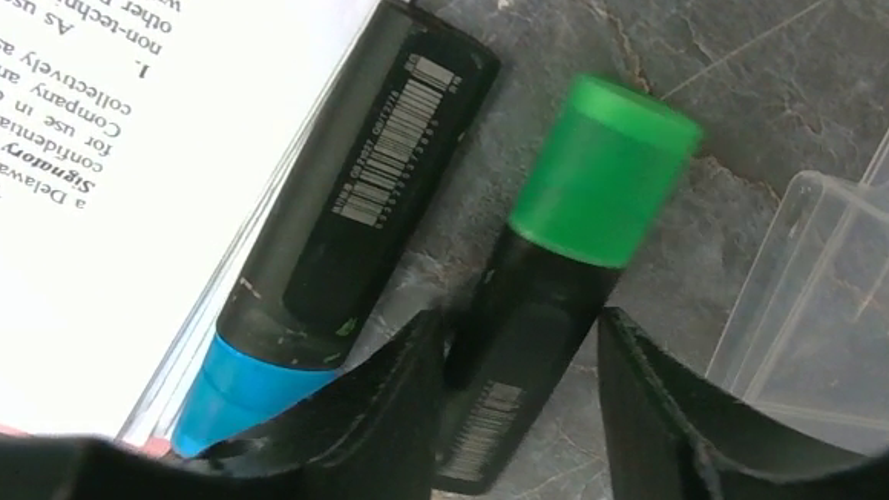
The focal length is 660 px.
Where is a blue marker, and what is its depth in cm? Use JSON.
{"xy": [419, 72], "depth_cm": 11.2}
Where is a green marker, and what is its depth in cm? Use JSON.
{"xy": [623, 141], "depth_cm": 12.1}
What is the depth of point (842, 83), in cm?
13.9
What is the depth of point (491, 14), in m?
0.123
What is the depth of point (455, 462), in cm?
15.3
